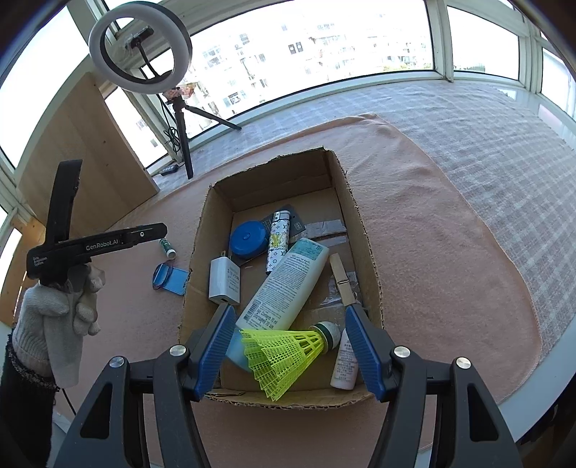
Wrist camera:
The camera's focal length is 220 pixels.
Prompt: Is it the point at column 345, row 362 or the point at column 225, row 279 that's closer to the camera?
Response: point at column 345, row 362

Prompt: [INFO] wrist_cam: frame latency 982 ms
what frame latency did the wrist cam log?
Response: 982 ms

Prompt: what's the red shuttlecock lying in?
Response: It's yellow, and it's in a cardboard box.

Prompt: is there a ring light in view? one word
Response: Yes

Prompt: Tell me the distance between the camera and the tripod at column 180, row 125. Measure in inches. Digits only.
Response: 15.7

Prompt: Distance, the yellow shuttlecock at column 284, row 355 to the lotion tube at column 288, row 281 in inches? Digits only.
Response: 3.1

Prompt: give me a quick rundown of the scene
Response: An open cardboard box holding bottles, a yellow shuttlecock and other small items sits on a pinkish-brown covering. A gloved hand holds a black device on the left, and a ring light on a tripod stands behind, near large windows. Black gripper fingers reach in from the bottom of the view.

